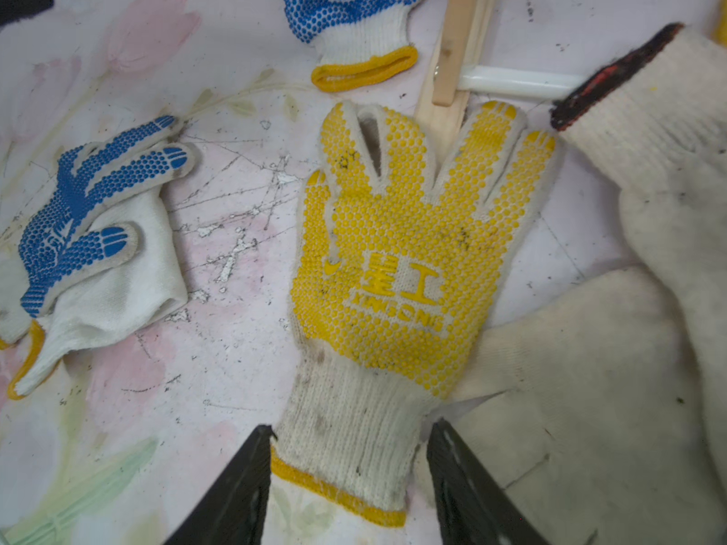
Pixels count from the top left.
Question: What's the camera depth reading for point <481, 110>? Spell it out.
Answer: Nineteen centimetres

Question: Say how far the yellow-dotted glove located at <392, 264> is from the bench located at <236, 354>. Spell it out.
Answer: Eleven centimetres

Question: Of the bench located at <236, 354> and the yellow-dotted glove located at <392, 264>, which is a longer way from the camera?
Answer: The bench

Question: Depth reading at point <668, 66>? Spell it out.
Answer: Fifteen centimetres

Question: how far point <482, 526> from point <531, 69>
Spell it out.
Answer: Twenty-three centimetres

Question: Q: distance between point <668, 66> and point <660, 240>? Spell it out.
Answer: Eight centimetres

Question: Please determine how far apart point <433, 41> and point <421, 123> are. Spell it out.
Answer: Seven centimetres

Question: How far into the scene is point <660, 240>, counting from the camera? Spell it out.
Answer: Fourteen centimetres

